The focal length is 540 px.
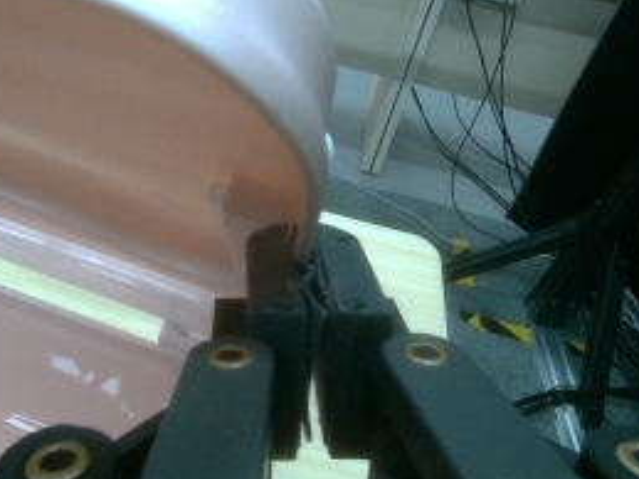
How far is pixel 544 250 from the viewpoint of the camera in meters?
1.277

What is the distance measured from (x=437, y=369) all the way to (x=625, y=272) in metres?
1.283

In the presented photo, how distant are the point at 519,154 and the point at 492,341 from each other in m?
0.655

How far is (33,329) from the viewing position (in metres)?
0.200

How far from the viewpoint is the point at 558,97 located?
145.7 centimetres

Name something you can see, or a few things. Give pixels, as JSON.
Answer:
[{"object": "lid", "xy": [94, 85]}]

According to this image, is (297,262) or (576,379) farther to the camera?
(576,379)

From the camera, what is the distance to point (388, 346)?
73 mm

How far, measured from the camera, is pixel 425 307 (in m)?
0.428

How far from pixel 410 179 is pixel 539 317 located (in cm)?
58.7

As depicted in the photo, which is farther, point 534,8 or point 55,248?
point 534,8

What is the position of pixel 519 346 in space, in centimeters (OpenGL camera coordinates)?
(45.1, -24.6, -129.9)

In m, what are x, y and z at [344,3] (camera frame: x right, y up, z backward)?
(0.064, 0.650, -1.488)

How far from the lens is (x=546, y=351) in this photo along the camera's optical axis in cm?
130.7

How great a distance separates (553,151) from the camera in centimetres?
128.8

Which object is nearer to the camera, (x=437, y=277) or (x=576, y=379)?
(x=437, y=277)

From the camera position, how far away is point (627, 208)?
116.0 cm

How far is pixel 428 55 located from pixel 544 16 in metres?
0.285
